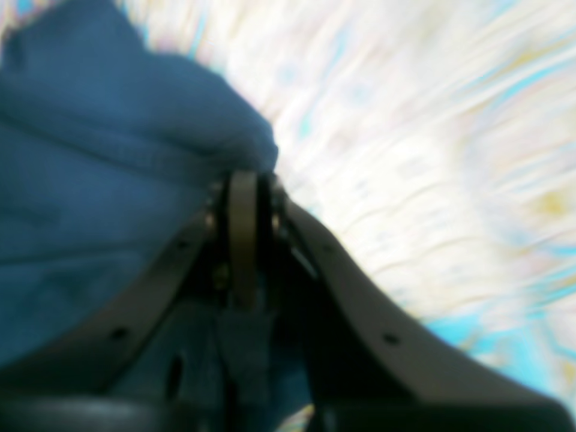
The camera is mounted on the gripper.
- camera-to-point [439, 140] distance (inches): 7
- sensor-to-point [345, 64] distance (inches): 7
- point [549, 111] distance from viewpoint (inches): 7
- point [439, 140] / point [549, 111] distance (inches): 2
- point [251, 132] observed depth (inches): 7
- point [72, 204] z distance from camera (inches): 7
